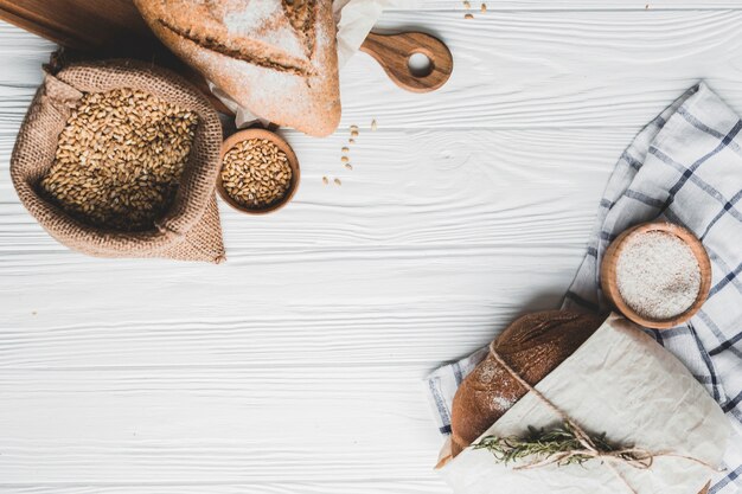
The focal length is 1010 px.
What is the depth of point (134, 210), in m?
0.859
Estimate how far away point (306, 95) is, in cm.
81.9
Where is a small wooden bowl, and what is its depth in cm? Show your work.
Pixel: (613, 278)
Edge pixels: (600, 275), (710, 271)
Apparent size = √((710 - 600)² + (275 - 271)²) = 110 px
True size ≈ 9.5 cm
Depth = focal length · true size / apparent size = 1010 · 9.5 / 110 = 87.2 cm
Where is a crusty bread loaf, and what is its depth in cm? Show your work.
Pixel: (524, 359)
Edge pixels: (452, 429), (575, 312)
Apparent size = √((575 - 452)² + (429 - 312)²) = 170 px
True size ≈ 14.3 cm
Depth = focal length · true size / apparent size = 1010 · 14.3 / 170 = 85.0 cm
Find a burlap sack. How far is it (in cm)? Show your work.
Pixel: (193, 188)
Edge pixels: (34, 98), (222, 243)
Apparent size = √((222 - 34)² + (243 - 98)²) = 237 px
True size ≈ 19.5 cm
Depth = focal length · true size / apparent size = 1010 · 19.5 / 237 = 83.1 cm
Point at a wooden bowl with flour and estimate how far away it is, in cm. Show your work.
Pixel: (657, 274)
Edge pixels: (603, 260), (709, 288)
Apparent size = √((709 - 603)² + (288 - 260)²) = 110 px
True size ≈ 9.4 cm
Depth = focal length · true size / apparent size = 1010 · 9.4 / 110 = 86.3 cm
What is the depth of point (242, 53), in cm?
80.0
